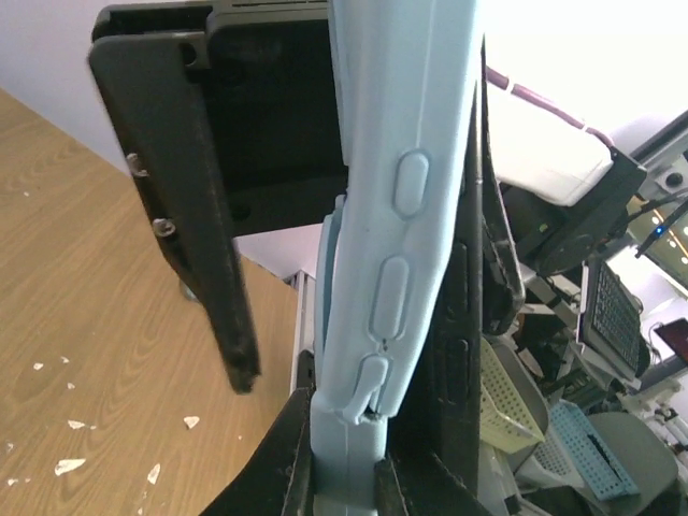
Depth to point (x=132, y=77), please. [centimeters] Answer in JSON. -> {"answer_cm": 8.6}
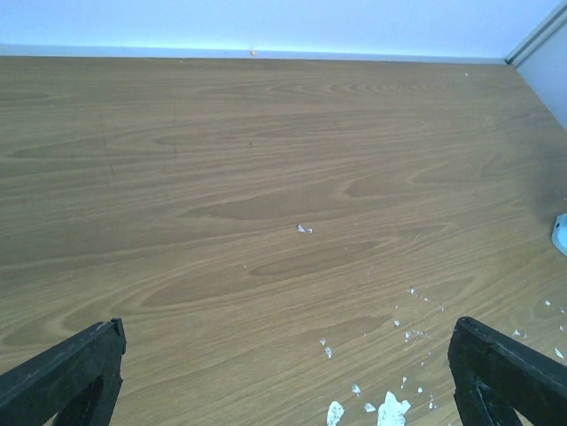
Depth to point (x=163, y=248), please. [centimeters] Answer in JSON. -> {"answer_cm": 31.4}
